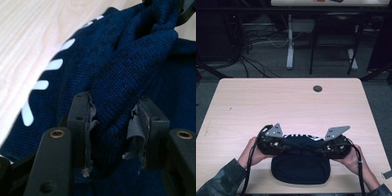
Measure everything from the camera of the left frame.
depth check: the spot at pixel (37, 100) vs the garment at (134, 73), which is farther
Answer in a sentence.
Answer: Depth comparison of the spot at pixel (37, 100) and the garment at (134, 73): the farther is the spot at pixel (37, 100).
i need the depth for the spot at pixel (24, 64)
Answer in a sentence.
Answer: The photo places the spot at pixel (24, 64) at a depth of 0.211m.
As seen in the photo, which lies farther from the camera: the spot at pixel (101, 101) or the spot at pixel (12, 89)? Answer in a sentence.
Answer: Given the spot at pixel (101, 101) and the spot at pixel (12, 89), the farther one from the lens is the spot at pixel (12, 89).
